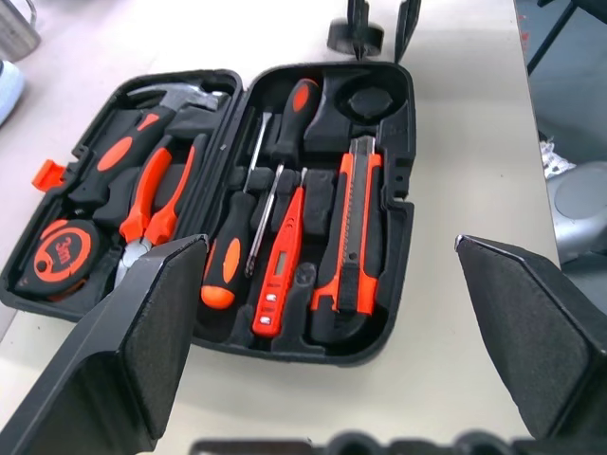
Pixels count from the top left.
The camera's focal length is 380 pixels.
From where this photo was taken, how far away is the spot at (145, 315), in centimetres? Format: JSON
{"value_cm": 6}
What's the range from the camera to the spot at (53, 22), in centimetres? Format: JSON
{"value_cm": 56}
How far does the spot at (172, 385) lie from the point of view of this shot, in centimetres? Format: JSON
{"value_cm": 8}
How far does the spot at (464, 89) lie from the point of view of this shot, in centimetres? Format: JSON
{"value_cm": 31}
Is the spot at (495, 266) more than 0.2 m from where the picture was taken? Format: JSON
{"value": false}
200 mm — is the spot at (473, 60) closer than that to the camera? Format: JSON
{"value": false}
